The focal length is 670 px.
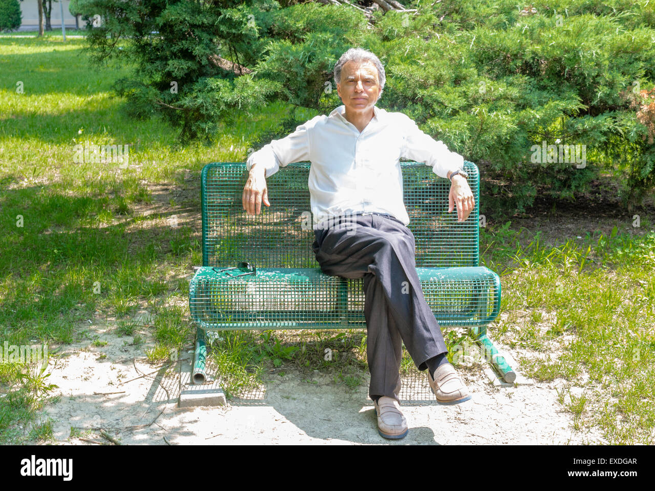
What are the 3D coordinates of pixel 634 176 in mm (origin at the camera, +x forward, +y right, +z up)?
(5764, 2650, 596)

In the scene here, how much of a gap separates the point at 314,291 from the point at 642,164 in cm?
328

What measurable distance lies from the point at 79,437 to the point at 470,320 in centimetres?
213

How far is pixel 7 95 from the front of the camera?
12504 mm

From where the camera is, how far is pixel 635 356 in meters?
3.98

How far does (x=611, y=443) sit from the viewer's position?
126 inches

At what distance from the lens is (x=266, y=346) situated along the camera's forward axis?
13.5 ft

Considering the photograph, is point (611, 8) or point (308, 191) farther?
point (611, 8)

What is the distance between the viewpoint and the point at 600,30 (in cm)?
555

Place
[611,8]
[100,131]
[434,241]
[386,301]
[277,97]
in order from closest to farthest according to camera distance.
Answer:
[386,301], [434,241], [277,97], [611,8], [100,131]

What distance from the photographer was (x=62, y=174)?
7682mm

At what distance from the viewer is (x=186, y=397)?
140 inches

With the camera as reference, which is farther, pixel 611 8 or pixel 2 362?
pixel 611 8

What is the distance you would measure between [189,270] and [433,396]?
8.06ft

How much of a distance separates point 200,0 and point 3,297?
107 inches

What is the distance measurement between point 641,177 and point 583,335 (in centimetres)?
206

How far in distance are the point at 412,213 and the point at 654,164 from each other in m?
2.35

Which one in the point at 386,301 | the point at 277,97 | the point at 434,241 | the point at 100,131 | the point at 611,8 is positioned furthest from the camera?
the point at 100,131

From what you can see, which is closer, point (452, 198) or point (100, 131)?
point (452, 198)

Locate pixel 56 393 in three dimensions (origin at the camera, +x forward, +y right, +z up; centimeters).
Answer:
(365, -148, -81)

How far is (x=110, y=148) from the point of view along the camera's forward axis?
340 inches

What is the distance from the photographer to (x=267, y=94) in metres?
4.88

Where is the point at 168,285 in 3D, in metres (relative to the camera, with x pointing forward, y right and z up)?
(5.06, -1.20, -0.30)
